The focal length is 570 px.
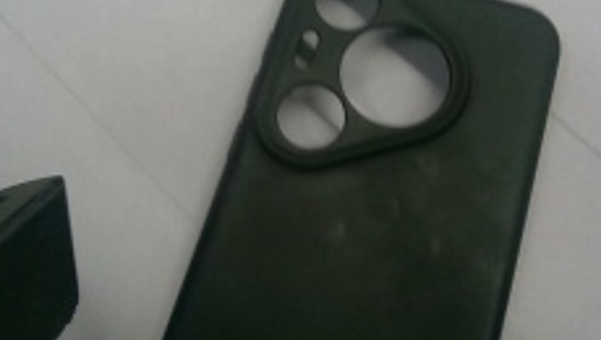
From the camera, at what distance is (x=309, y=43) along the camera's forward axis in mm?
161

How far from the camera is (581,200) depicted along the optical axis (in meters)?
0.154

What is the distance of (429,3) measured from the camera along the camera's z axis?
0.160m

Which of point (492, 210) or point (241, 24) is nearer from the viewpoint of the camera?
point (492, 210)

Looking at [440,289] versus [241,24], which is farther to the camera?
[241,24]

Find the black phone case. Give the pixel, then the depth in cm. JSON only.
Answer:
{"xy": [359, 289], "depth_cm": 13.9}

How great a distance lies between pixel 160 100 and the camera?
0.534 ft

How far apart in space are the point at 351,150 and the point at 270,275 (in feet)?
0.125

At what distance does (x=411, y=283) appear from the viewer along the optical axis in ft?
0.457

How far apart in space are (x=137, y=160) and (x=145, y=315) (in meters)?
0.042

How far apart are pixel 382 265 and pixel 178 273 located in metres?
0.053

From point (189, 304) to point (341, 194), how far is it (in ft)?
0.152

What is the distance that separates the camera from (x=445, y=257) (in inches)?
5.56

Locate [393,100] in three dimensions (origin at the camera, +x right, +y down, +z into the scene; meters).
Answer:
(0.026, -0.020, 0.162)

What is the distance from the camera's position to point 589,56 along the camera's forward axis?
0.165 m

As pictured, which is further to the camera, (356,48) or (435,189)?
(356,48)

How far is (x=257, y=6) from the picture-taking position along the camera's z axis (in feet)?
0.559

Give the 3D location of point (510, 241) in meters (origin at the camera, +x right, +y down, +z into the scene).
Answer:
(0.053, 0.018, 0.143)
